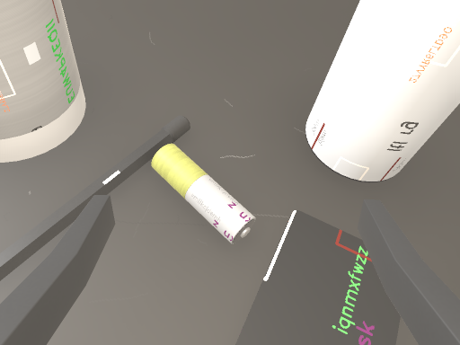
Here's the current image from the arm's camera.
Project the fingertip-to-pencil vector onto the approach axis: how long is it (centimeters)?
2.1 centimetres along the approach axis.
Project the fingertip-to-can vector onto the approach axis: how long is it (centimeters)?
3.5 centimetres along the approach axis.
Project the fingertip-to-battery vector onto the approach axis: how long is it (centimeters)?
2.8 centimetres along the approach axis.
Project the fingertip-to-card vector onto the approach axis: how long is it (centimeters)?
0.6 centimetres along the approach axis.
